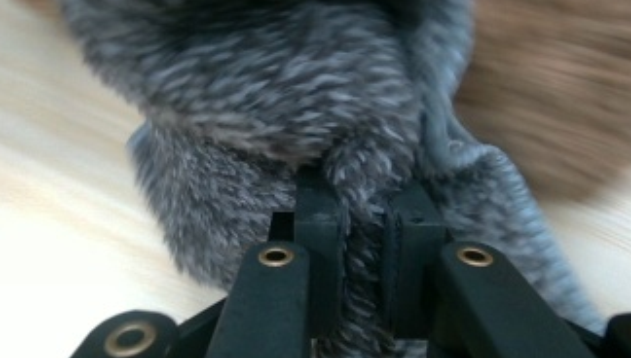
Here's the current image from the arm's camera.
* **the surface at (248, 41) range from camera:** 3.3in
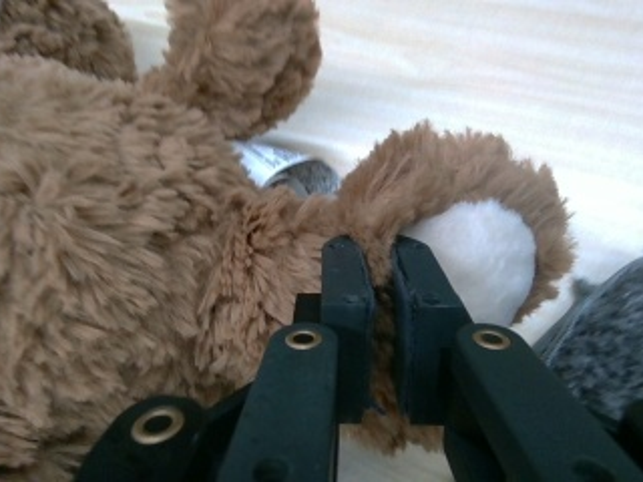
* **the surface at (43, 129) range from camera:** 4.0in
